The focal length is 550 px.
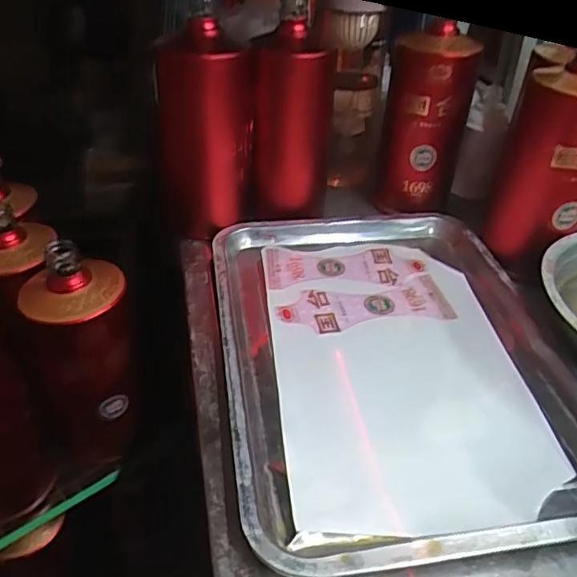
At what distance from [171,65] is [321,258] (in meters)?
0.242

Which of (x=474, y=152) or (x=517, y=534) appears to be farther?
(x=474, y=152)

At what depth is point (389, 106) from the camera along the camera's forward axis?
1.908 ft

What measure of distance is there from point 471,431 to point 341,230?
0.836ft

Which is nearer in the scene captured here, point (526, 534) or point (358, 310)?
point (526, 534)

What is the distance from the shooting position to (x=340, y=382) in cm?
41.8

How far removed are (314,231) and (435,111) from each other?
16.3 centimetres

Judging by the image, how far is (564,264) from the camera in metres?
0.482

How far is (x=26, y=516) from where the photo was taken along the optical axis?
47.3 centimetres

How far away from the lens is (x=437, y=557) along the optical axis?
0.951ft

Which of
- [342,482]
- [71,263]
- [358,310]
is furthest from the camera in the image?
[358,310]

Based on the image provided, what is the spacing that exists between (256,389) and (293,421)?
0.038 m

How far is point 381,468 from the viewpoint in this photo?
0.355 metres

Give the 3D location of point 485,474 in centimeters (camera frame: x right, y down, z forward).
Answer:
(12.4, 11.7, 34.8)

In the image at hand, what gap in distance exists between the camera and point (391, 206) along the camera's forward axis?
23.88 inches

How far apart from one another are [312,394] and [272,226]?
8.07 inches

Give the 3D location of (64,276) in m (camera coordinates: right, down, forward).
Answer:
(-0.171, -0.009, 0.422)

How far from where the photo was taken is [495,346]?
0.436 metres

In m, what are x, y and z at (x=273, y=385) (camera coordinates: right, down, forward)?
(-0.011, 0.071, 0.408)

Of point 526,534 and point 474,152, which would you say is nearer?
point 526,534

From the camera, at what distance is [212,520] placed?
31.9cm

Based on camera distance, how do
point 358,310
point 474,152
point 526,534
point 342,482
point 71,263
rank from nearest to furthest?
1. point 526,534
2. point 342,482
3. point 71,263
4. point 358,310
5. point 474,152

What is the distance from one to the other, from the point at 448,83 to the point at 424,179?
9.9 centimetres
